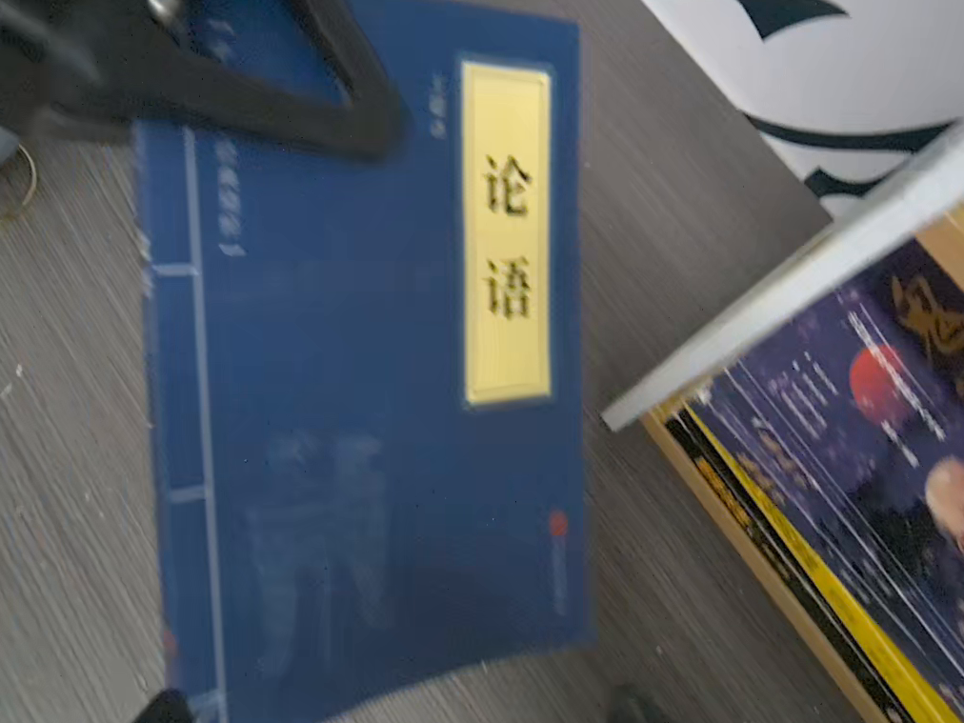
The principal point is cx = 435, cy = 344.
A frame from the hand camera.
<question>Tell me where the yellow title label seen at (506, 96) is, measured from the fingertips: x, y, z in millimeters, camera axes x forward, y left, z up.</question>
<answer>(96, -28, 121)</answer>
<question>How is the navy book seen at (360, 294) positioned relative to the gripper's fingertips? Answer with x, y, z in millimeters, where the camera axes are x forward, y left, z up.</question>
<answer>(73, 14, 64)</answer>
